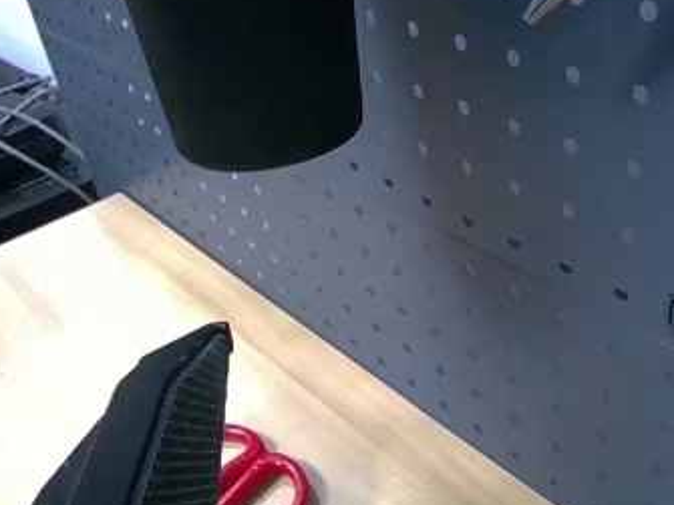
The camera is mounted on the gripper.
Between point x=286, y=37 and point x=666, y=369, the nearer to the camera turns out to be point x=286, y=37.
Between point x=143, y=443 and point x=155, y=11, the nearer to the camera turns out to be point x=143, y=443.
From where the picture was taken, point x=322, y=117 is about 0.23 m away.
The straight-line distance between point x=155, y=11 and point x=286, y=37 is 0.03 m.
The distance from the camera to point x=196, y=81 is 0.22 m.
